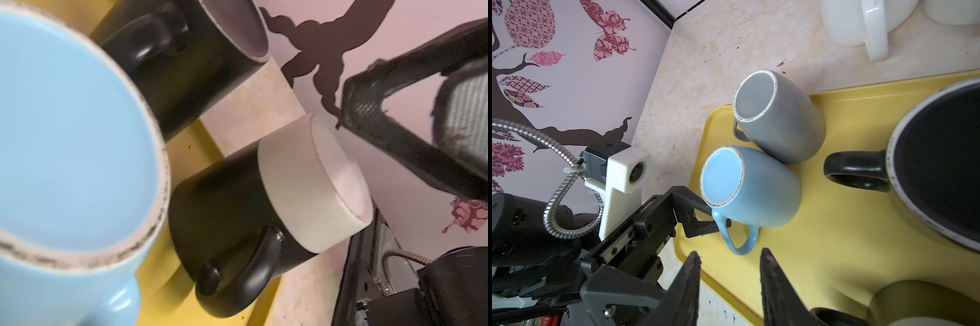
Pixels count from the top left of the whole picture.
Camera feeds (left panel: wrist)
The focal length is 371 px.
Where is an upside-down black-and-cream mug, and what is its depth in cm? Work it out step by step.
Location: (269, 214)
Edges: (234, 153), (296, 265)
Size in pixels = √((296 - 234)² + (265 - 153)²) = 128 px
True size ≈ 7.3 cm
Distance from the camera = focal length · true size / size in pixels = 371 · 7.3 / 128 = 21.2 cm
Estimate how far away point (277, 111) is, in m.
0.49
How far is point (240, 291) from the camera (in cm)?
18.6
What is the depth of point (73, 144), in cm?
8.1
